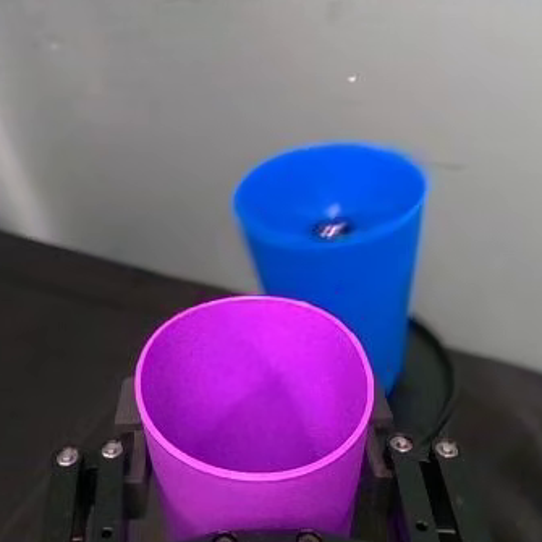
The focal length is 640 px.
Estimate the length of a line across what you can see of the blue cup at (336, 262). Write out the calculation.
Actual size ≈ 5.3 cm
Opposite edges: (250, 251), (412, 273)
Apparent size = √((412 - 250)² + (273 - 251)²) = 163 px
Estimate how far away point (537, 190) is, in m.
0.61
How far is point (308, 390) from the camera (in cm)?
15.8
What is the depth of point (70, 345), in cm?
43.0
